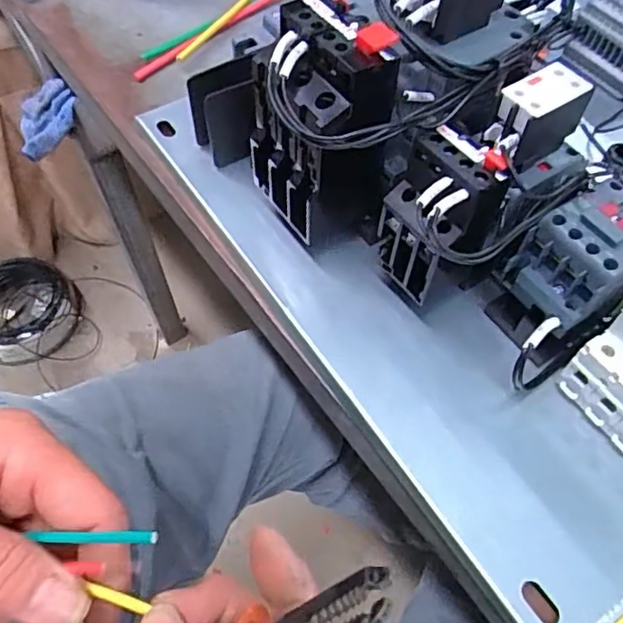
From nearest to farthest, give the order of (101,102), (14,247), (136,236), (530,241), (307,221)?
(530,241)
(307,221)
(101,102)
(136,236)
(14,247)

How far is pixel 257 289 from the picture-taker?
1.196 ft

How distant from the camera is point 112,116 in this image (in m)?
0.450

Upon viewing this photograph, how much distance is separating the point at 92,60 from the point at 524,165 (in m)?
0.377

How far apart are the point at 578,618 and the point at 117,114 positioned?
439 mm

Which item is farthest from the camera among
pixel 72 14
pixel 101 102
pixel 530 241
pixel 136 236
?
pixel 136 236

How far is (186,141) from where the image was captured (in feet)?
1.377

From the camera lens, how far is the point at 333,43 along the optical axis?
276mm

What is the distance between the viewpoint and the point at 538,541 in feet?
0.914

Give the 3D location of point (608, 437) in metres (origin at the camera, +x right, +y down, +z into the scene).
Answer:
(0.158, 0.067, 0.308)

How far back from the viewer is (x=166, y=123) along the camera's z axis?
430 millimetres

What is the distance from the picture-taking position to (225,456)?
47.2 cm

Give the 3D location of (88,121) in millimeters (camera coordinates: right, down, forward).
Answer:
(-220, -187, 572)

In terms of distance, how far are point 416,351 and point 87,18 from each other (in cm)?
42.9

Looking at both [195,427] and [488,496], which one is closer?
[488,496]

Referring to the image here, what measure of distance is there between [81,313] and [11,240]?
0.595 ft

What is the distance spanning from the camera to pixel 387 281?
36.0 cm

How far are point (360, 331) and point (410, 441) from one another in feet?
0.231

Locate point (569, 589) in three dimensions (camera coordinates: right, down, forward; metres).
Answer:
(0.119, 0.128, 0.268)

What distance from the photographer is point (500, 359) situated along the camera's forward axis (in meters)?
0.332

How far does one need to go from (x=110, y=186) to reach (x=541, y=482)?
0.603 metres

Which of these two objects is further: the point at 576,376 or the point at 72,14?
the point at 72,14

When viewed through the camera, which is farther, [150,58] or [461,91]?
[150,58]
